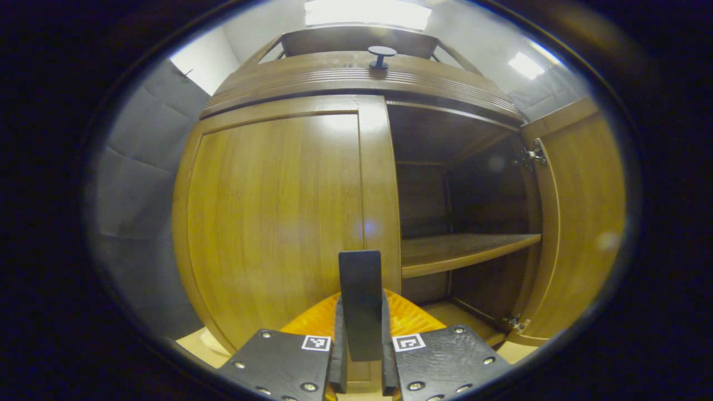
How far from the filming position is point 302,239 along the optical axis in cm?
16.1

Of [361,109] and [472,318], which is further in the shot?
[472,318]

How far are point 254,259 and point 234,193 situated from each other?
83mm

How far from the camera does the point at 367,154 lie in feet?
0.549

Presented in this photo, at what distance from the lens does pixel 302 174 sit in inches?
6.62

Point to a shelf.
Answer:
[462,250]

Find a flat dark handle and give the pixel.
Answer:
(361,301)

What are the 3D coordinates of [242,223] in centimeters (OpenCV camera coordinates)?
(-12.0, 2.3, 15.9)

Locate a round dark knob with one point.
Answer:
(381, 54)

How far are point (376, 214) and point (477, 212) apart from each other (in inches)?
14.12

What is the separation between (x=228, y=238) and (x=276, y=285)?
0.257 ft

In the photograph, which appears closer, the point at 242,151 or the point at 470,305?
the point at 242,151

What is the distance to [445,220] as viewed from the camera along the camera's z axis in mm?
500

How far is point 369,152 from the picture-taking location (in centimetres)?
16.8

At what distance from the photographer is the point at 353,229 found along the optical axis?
6.36 inches

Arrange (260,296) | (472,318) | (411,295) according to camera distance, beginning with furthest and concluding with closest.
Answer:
(411,295) > (472,318) > (260,296)

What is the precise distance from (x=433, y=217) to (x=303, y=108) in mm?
471

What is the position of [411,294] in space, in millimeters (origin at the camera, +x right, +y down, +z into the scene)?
(170, 320, 473)

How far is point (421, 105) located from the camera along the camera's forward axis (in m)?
0.200

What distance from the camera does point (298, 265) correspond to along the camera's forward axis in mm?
156
